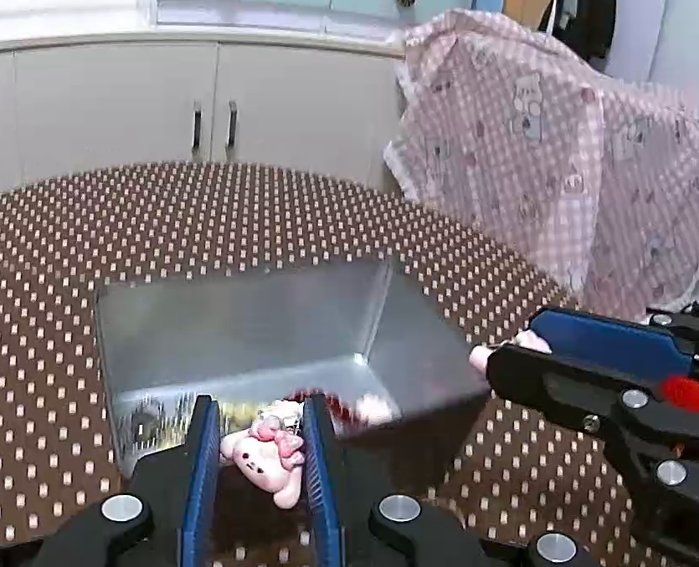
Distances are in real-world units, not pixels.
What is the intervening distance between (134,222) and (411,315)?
23.4 cm

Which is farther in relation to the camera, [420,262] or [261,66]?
[261,66]

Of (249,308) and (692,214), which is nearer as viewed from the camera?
(249,308)

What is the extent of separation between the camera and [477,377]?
0.201m

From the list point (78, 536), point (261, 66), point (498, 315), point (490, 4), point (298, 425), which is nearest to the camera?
point (78, 536)

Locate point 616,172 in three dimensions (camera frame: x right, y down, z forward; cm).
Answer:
(47.7, -19.0, 81.1)

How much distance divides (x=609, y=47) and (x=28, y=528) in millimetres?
1597

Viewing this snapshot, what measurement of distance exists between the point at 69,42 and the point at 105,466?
0.818 metres

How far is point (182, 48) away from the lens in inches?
32.66

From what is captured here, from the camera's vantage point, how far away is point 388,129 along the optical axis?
1115 millimetres

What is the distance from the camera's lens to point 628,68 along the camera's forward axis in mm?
1248

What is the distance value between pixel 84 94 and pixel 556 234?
84.5 cm

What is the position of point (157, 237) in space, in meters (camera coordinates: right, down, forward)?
(-0.138, -0.034, 0.355)

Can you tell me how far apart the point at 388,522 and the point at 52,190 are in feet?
1.364

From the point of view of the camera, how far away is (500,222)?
962 mm

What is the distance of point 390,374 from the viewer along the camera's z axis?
26.3 cm

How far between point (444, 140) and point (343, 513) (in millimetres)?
1075

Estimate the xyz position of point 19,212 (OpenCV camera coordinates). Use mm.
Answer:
(-254, -57, 342)

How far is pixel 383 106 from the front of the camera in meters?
1.078

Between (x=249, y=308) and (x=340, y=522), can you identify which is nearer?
(x=340, y=522)

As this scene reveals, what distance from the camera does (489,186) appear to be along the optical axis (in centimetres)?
97.9

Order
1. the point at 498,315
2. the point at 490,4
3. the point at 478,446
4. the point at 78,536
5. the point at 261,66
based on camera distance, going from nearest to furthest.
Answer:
the point at 78,536, the point at 478,446, the point at 498,315, the point at 261,66, the point at 490,4

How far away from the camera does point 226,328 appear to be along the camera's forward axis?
0.762 feet
